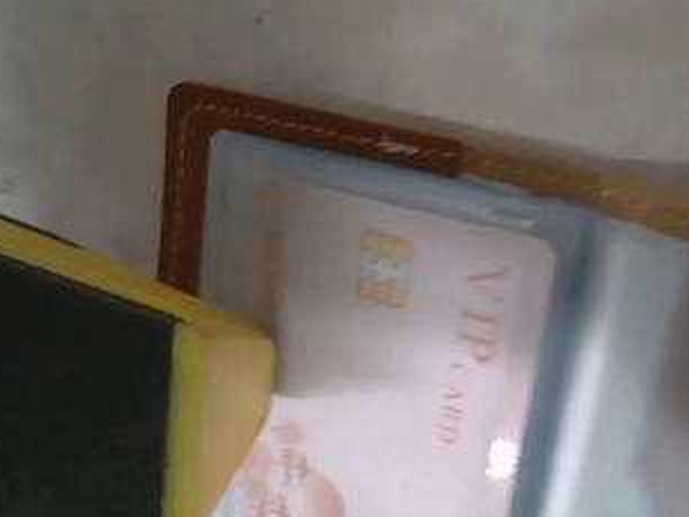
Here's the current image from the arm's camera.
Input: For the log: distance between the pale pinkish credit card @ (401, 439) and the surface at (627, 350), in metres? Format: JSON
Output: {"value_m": 0.042}
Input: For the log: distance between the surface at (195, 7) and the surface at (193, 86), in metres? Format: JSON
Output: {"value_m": 0.014}
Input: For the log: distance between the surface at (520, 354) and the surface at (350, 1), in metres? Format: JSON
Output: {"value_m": 0.066}
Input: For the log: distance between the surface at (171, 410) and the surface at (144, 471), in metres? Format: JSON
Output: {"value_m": 0.009}
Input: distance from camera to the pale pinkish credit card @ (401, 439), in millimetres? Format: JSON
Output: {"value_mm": 148}
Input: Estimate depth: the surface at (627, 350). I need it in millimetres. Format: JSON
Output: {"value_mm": 128}
